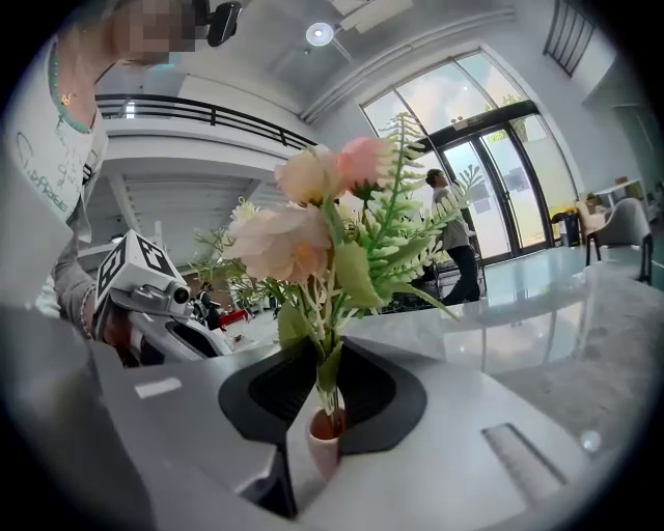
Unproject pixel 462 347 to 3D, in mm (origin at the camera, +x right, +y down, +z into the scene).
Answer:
(247, 162, 220)

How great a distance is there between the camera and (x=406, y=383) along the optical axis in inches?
2.66

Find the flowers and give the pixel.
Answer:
(322, 228)

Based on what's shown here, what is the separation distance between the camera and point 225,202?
2.57 meters

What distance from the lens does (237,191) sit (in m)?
2.41

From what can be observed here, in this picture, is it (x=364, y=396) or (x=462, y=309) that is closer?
(x=364, y=396)

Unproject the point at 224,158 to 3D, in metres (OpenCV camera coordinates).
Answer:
(-1.182, -1.163, 1.388)

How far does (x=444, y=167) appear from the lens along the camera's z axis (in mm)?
2303

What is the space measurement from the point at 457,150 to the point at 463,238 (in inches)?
89.28

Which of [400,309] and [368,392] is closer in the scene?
[368,392]

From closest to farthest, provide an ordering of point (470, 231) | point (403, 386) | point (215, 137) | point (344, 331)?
point (403, 386) → point (344, 331) → point (215, 137) → point (470, 231)

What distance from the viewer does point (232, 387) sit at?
0.229 ft

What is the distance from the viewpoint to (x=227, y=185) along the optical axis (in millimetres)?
2156

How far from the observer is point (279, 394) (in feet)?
0.24

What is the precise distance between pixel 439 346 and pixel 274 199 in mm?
3677

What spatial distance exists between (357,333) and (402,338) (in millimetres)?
142

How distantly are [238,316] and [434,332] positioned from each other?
389.1 cm

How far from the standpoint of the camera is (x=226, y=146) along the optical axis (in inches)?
55.53

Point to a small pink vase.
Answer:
(326,429)
